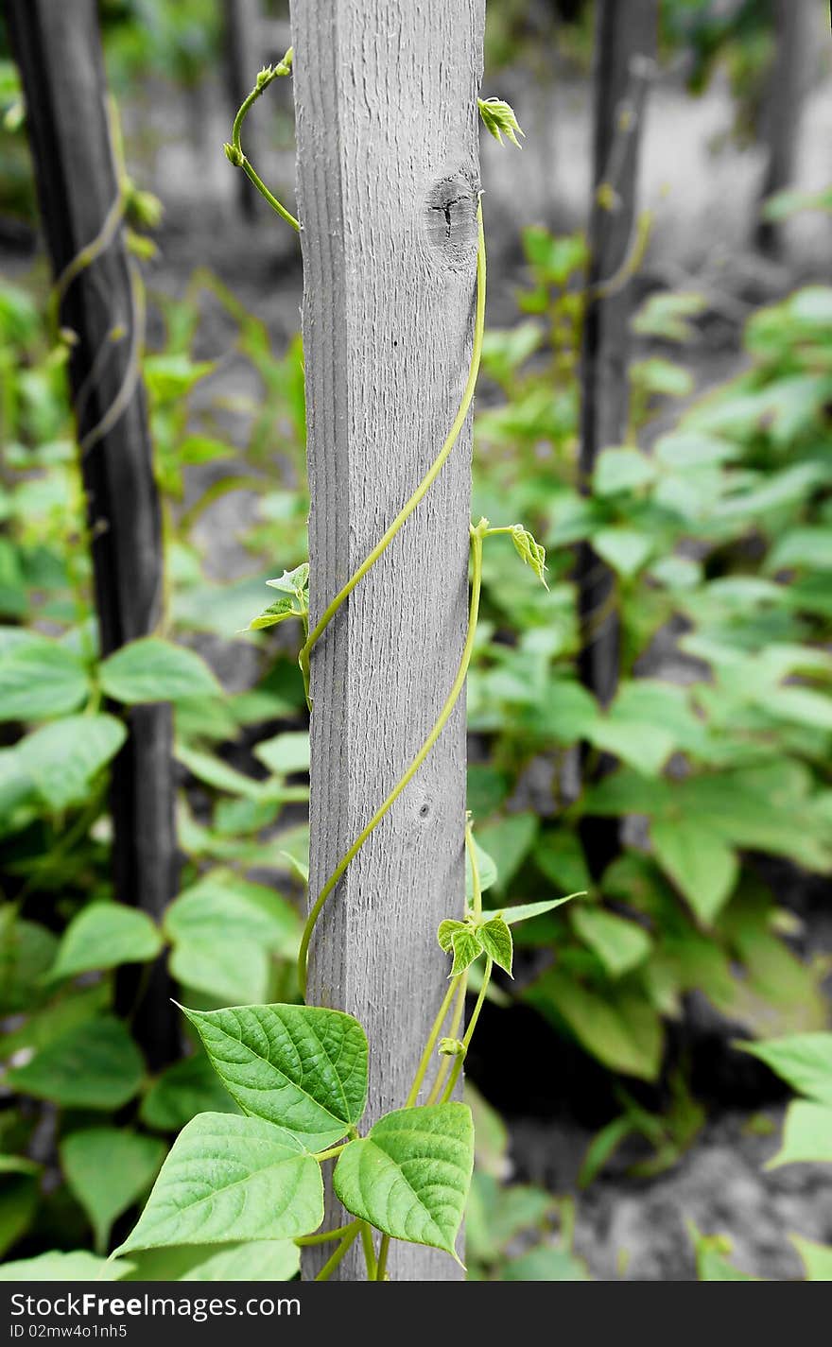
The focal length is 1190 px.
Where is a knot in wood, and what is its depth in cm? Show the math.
Pixel: (453, 218)
Edges: (453, 174), (454, 268)
Span in the image = sqrt((454 - 453)^2 + (268 - 174)^2) = 94 px
Physical span: about 3.1 cm
Depth = focal length * physical span / span in the image = 1190 * 3.1 / 94 = 39.2 cm
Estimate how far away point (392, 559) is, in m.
0.40
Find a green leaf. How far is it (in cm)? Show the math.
Pixel: (232, 1185)
Edges: (116, 1251), (318, 1164)
Span in the image = sqrt((318 - 116)^2 + (1251 - 1164)^2) = 220 px
Physical span: about 6.7 cm
Depth = focal length * physical span / span in the image = 1190 * 6.7 / 220 = 36.2 cm
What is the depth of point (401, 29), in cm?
36.0
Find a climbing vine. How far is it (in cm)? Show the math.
Pixel: (314, 1039)
Edges: (323, 1274), (483, 105)
Span in the image = sqrt((483 - 323)^2 + (1274 - 105)^2) = 1180 px
Physical span: about 38.5 cm
Depth = focal length * physical span / span in the image = 1190 * 38.5 / 1180 = 38.8 cm
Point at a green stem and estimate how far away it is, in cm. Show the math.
Pixel: (432, 469)
Edges: (307, 699), (481, 202)
Span in the image = sqrt((481 - 307)^2 + (699 - 202)^2) = 527 px
Physical span: about 17.4 cm
Depth = focal length * physical span / span in the image = 1190 * 17.4 / 527 = 39.3 cm
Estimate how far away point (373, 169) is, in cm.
36.4
